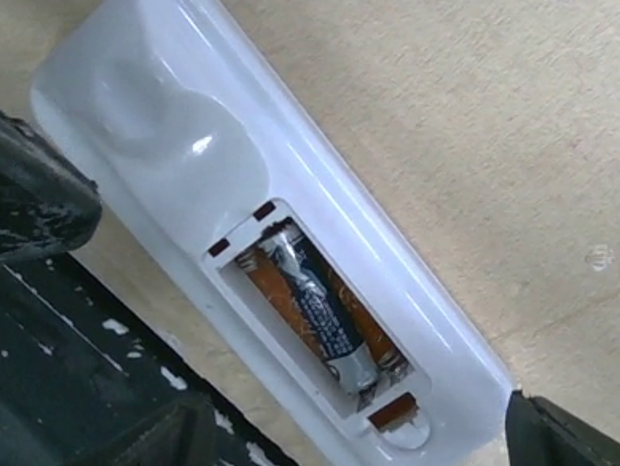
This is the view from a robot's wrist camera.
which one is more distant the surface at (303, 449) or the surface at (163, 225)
The surface at (303, 449).
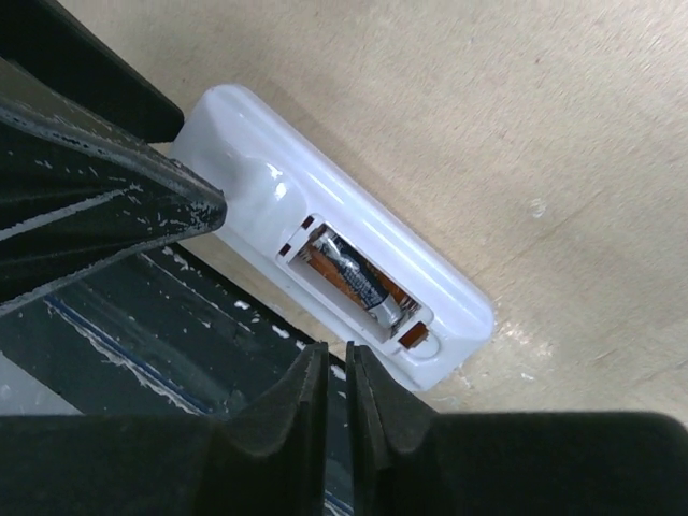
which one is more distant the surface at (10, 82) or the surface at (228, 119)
The surface at (228, 119).
